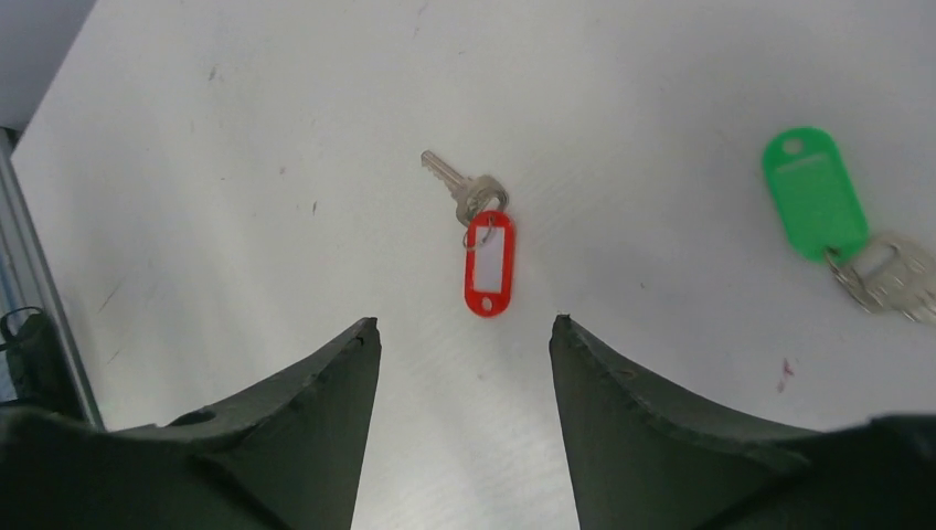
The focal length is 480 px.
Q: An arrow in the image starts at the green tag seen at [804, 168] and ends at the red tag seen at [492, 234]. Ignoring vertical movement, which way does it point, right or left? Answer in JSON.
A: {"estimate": "left"}
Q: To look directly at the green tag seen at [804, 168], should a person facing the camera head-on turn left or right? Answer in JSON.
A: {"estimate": "left"}
